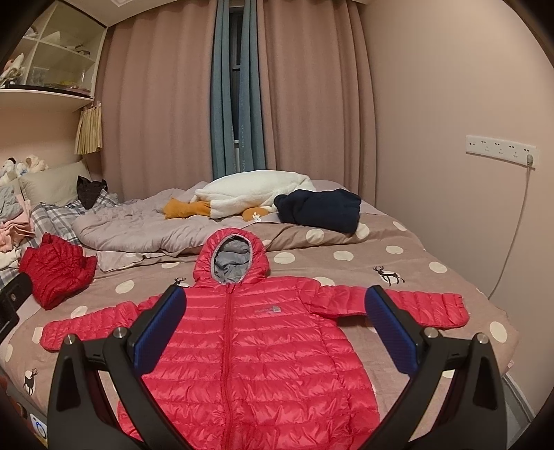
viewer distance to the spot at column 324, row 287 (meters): 0.463
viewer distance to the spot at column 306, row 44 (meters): 1.094
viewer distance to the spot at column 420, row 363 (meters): 0.053
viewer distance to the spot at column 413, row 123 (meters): 0.946
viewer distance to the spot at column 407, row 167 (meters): 1.095
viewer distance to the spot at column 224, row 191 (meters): 0.843
